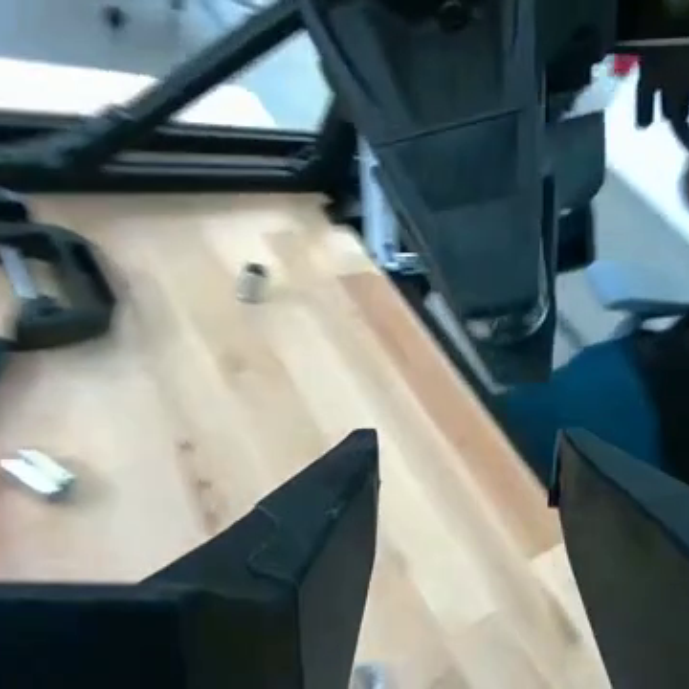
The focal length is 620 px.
Along the gripper's pointing direction, would the black c-clamp located at (46, 274) lie beyond a 11 cm advance? Yes or no?
Yes.
Should the end effector go left or right so it's aligned with the black c-clamp located at (46, 274)? Use a full sentence.
To line up with the black c-clamp located at (46, 274), the gripper must shift left.
